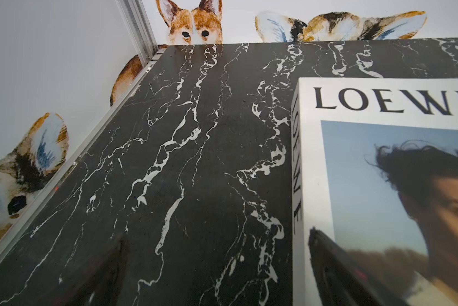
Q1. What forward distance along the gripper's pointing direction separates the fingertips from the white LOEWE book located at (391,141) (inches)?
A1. 2.5in more.

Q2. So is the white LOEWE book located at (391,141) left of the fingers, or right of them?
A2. That's right.

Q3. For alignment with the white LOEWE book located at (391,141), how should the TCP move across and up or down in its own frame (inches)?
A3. Shift 5.1in right and 0.8in up.

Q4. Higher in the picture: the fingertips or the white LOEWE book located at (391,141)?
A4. The white LOEWE book located at (391,141) is higher in the picture.

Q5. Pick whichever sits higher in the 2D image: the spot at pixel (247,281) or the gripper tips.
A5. In the 2D image, the gripper tips appear higher than the spot at pixel (247,281).

